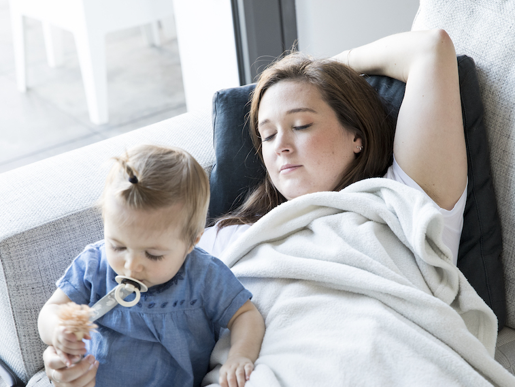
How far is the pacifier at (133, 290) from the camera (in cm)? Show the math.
Edge pixels: (115, 291), (146, 291)
True size ≈ 5.0 cm
Size in the image = 146 - 115 = 31 px
Focal length ≈ 600 px
Distance = focal length × true size / size in the image = 600 × 5.0 / 31 = 96.8 cm
